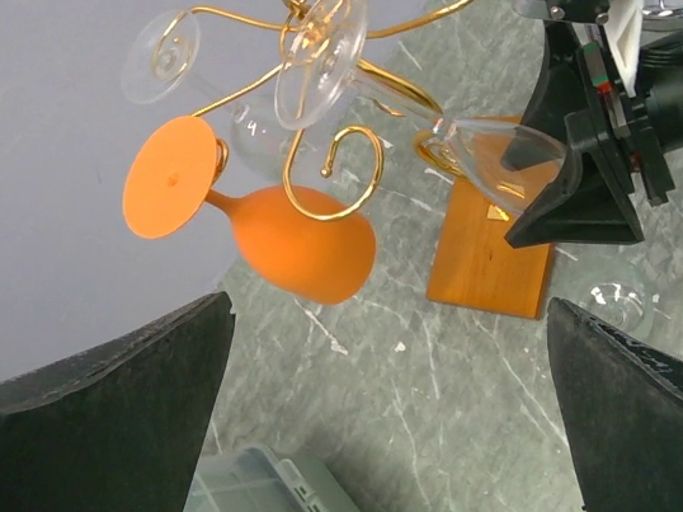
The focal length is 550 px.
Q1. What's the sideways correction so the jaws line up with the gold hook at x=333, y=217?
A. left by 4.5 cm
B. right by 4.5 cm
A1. A.

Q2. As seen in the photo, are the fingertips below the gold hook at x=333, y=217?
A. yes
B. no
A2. A.

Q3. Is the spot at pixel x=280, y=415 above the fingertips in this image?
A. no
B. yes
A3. A.

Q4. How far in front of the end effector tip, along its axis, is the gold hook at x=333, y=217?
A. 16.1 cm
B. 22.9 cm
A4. A.

